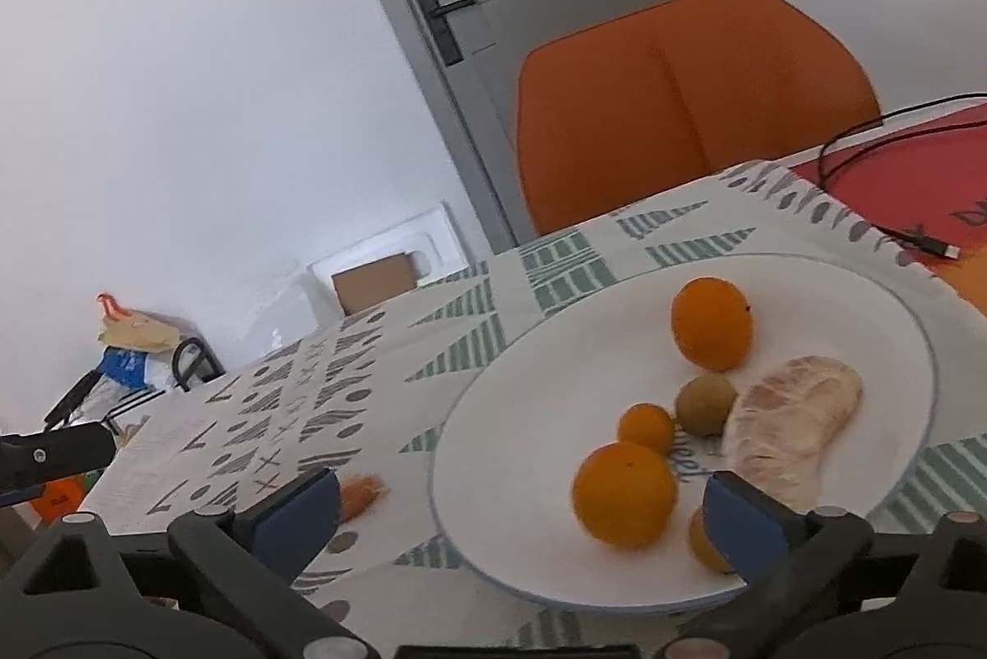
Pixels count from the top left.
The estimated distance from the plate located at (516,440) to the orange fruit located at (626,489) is 8.0 centimetres.
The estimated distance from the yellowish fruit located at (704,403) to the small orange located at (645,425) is 2.6 centimetres.
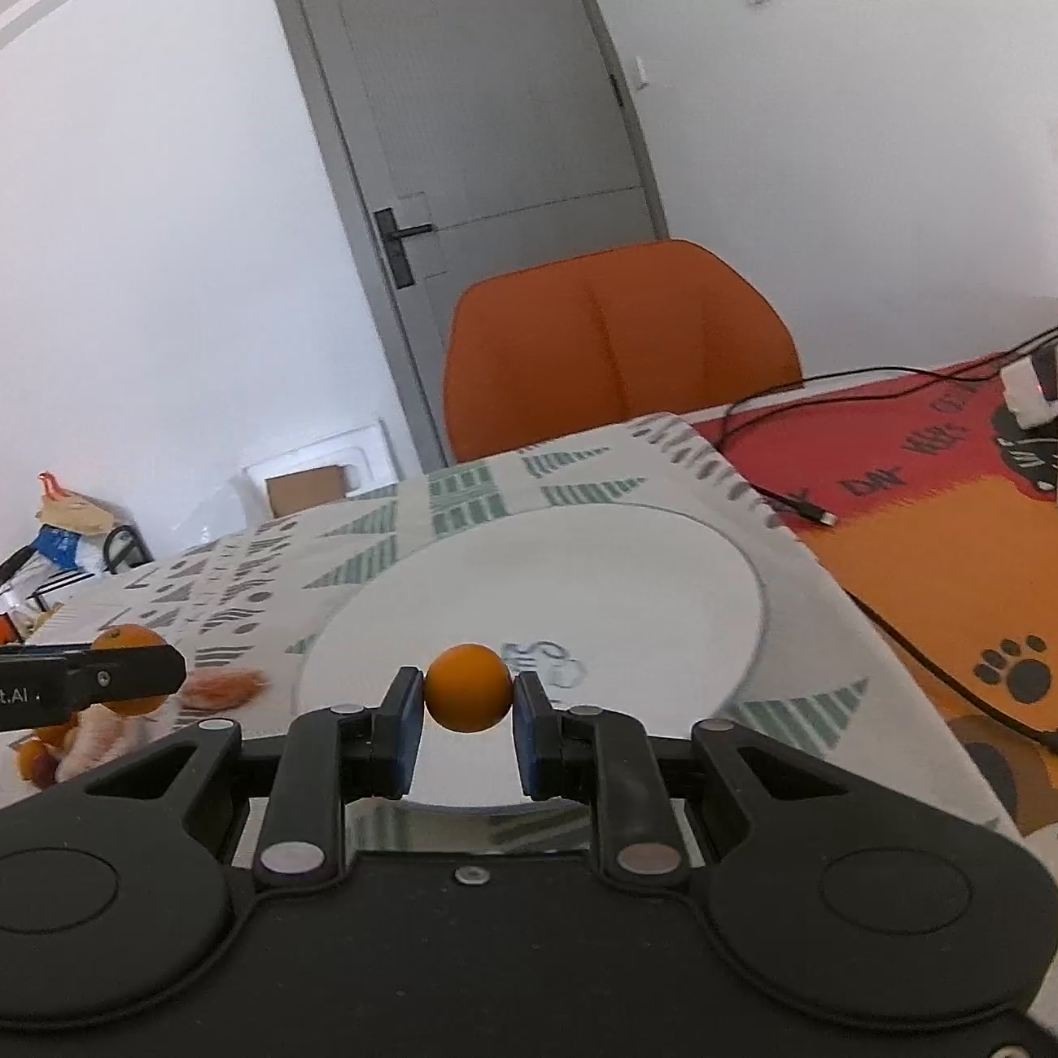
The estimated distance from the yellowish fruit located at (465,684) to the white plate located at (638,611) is 17.5 centimetres.
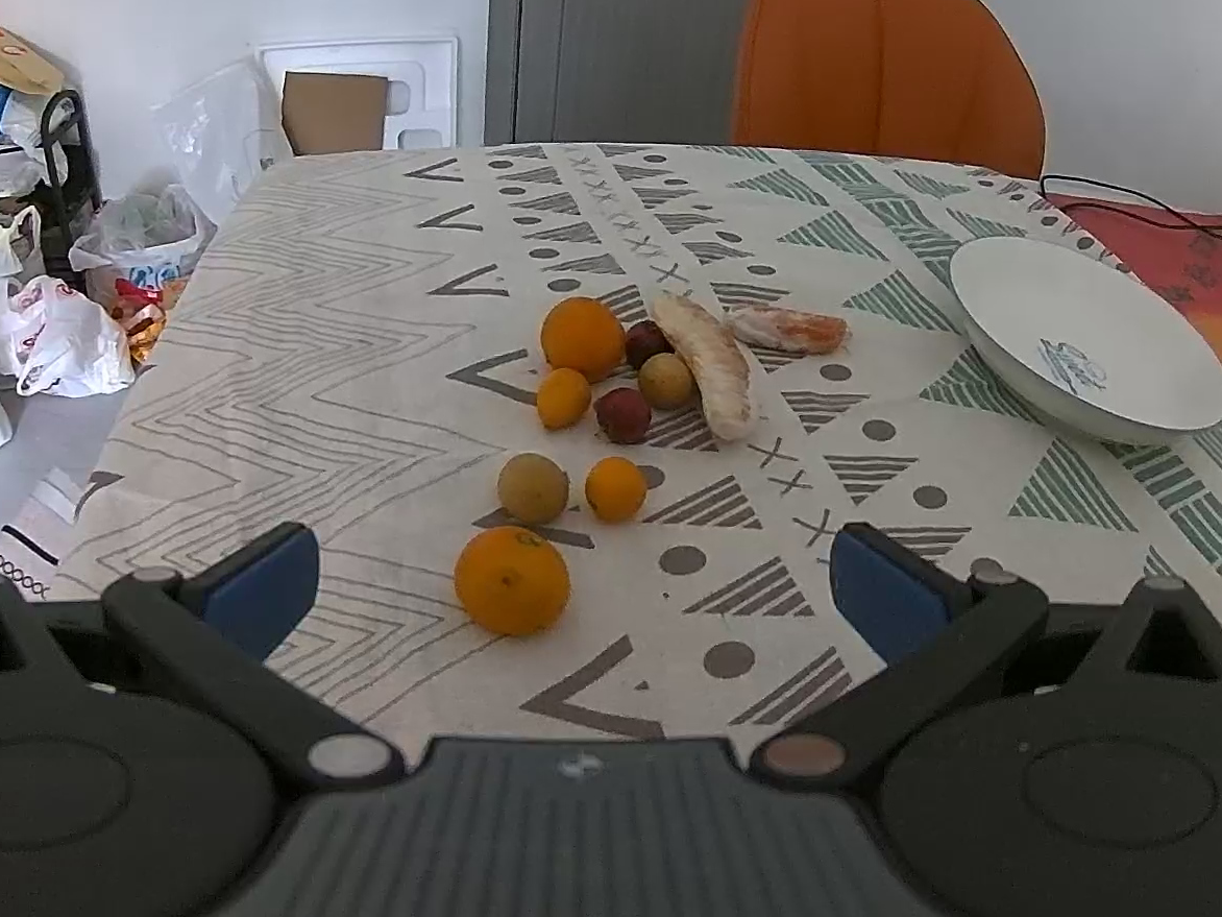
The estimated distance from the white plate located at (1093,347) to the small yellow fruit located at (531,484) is 38.6 centimetres.
